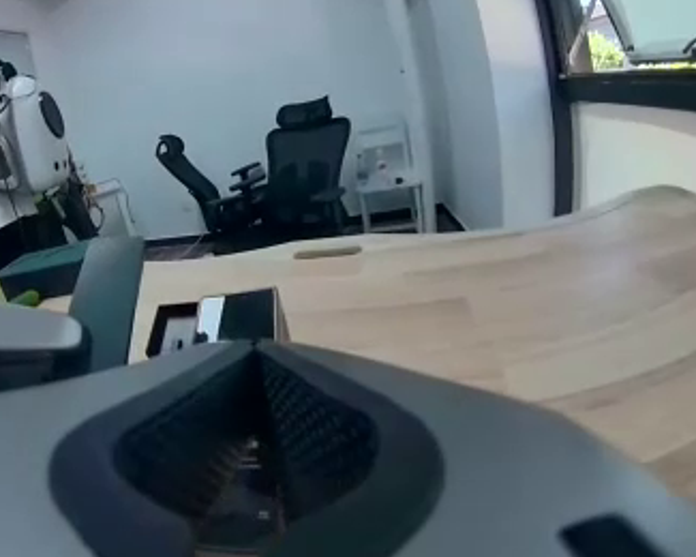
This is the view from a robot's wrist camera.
Q1. Can you tell how far the spot at pixel (86, 54) is from the camera? Answer in meters.
A1. 1.68 m.

Q2. Give the depth of the spot at pixel (183, 43) relative to the camera. Answer in meters.
A2. 1.74 m.

Q3. Estimate the distance that separates the spot at pixel (165, 20) and the spot at pixel (305, 285). Answer in meters.
A3. 2.55 m.

Q4. In this picture, how far from the camera is the spot at pixel (183, 131)? Answer in meters.
A4. 2.08 m.

Q5. So how far away from us is the spot at pixel (305, 285) in this picture? Answer in meters.
A5. 0.46 m.

Q6. The spot at pixel (375, 155) — depth? Answer in meters.
A6. 1.91 m.

